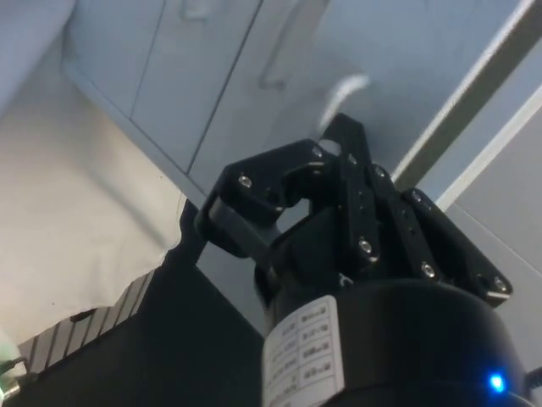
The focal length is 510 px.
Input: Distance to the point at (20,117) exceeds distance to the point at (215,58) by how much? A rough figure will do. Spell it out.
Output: twelve centimetres
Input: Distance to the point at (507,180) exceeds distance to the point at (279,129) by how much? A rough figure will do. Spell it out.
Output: eighty-three centimetres
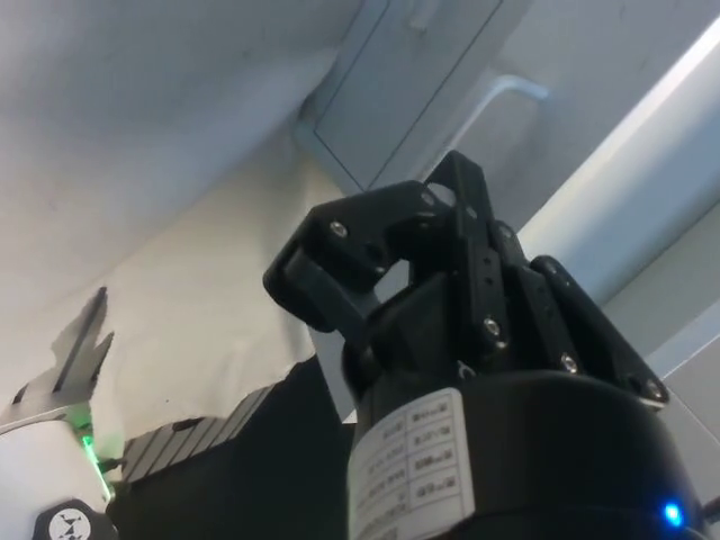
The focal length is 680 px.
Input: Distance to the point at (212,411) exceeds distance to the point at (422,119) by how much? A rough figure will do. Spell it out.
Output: forty-seven centimetres
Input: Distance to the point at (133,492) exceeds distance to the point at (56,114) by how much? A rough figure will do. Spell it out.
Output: sixty-five centimetres
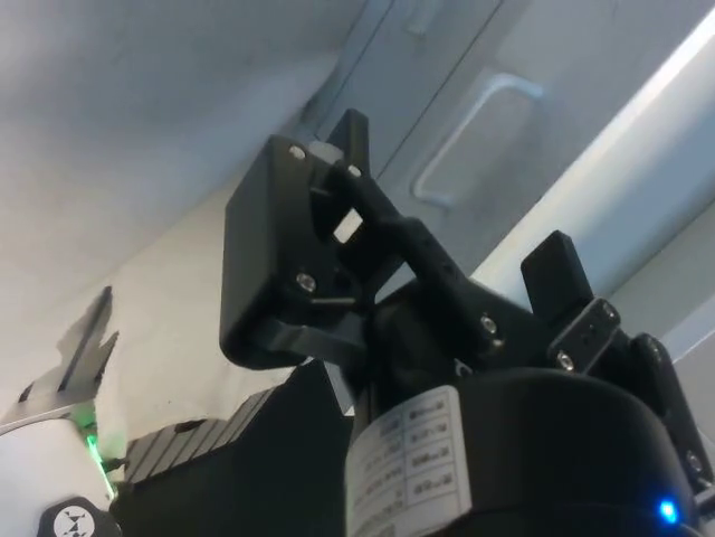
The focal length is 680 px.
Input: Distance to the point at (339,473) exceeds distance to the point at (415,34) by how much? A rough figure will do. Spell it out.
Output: seventy-three centimetres
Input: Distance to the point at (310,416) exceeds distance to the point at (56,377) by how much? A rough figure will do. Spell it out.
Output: fifty-eight centimetres
